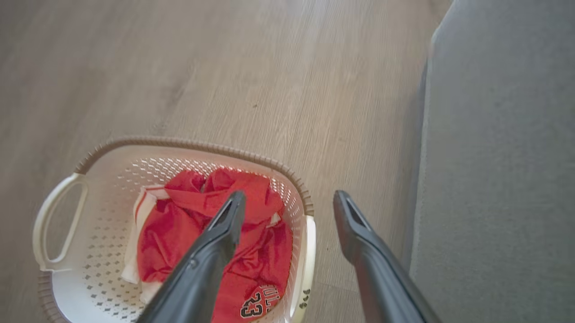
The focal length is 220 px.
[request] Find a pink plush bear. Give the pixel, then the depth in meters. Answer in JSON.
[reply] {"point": null, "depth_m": null}
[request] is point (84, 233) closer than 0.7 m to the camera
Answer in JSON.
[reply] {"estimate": true}
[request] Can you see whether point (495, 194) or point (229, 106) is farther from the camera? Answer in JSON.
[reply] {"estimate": "point (229, 106)"}
